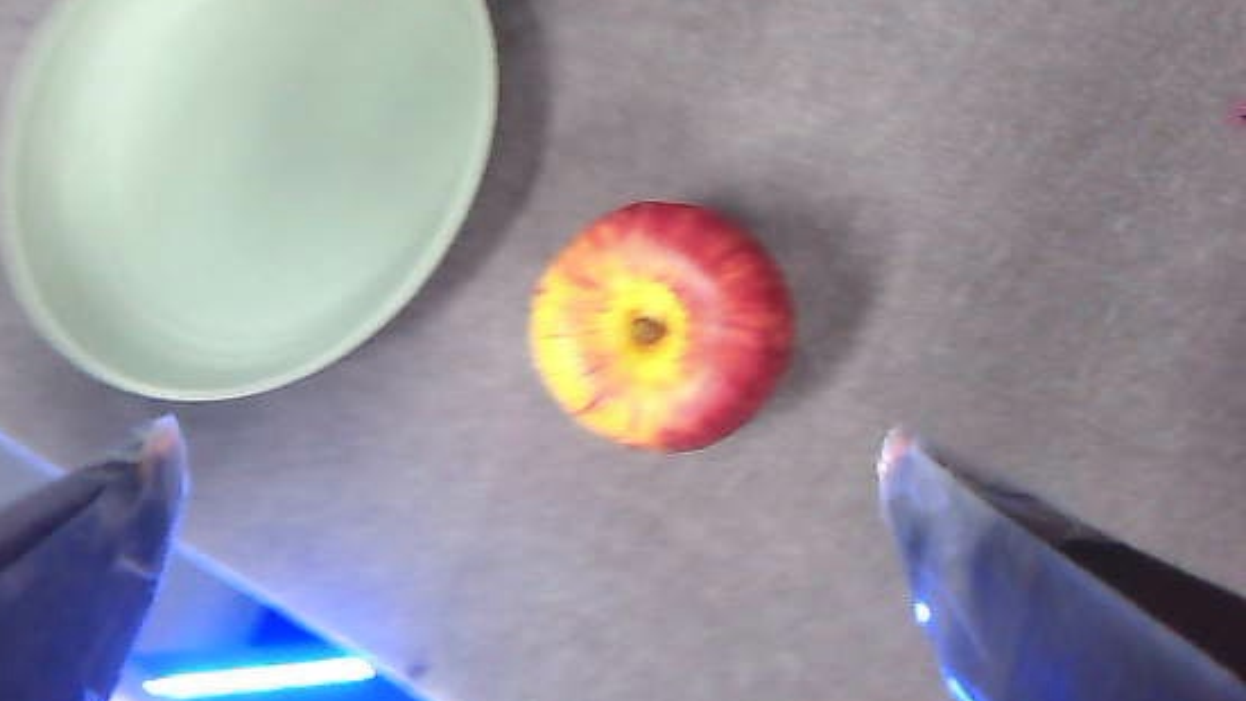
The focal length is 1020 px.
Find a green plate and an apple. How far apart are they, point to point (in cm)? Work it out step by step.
Green plate: at (247, 134), depth ≈ 39.2 cm
Apple: at (661, 326), depth ≈ 26.5 cm
Offset in the image plane ≈ 15.8 cm
Depth offset = 39.2 - 26.5 = 12.7 cm
Total distance = √(offset in the image plane² + depth offset²) = √(15.8² + 12.7²) = 20.3 cm
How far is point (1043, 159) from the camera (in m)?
0.302
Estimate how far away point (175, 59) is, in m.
0.412
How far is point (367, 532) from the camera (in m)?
0.342
